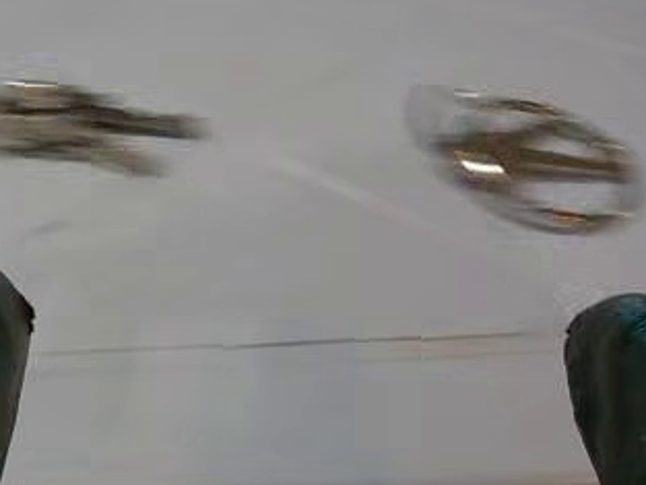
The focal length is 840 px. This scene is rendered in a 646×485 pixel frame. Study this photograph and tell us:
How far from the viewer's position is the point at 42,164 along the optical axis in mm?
198

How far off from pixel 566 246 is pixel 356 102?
7.1cm

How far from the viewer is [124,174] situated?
0.655ft

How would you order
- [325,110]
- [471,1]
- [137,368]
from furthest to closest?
[471,1] → [325,110] → [137,368]

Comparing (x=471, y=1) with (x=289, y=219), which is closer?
(x=289, y=219)

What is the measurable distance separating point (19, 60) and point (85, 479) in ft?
0.454

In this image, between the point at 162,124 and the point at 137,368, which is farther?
the point at 162,124

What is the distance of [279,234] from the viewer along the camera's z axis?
7.53 inches

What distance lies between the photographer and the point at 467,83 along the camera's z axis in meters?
0.251

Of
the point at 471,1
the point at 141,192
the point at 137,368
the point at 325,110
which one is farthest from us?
the point at 471,1

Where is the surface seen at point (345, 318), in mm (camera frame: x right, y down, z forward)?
(4, 16, 175)

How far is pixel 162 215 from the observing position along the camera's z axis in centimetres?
19.1

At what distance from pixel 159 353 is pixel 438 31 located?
0.158 meters

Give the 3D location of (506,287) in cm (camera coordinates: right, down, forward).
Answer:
(4.0, 1.0, 18.8)

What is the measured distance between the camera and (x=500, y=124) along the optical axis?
23.5cm

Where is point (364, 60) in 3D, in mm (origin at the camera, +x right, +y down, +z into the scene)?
(12, -54, 254)

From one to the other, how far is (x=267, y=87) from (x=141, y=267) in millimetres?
80

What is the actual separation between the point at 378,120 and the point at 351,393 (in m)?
0.094

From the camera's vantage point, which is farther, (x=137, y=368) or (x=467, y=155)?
(x=467, y=155)

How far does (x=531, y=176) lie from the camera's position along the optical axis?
0.719 feet

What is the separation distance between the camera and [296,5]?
27.8 cm

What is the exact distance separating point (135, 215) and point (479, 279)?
0.079m

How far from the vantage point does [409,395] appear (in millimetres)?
161
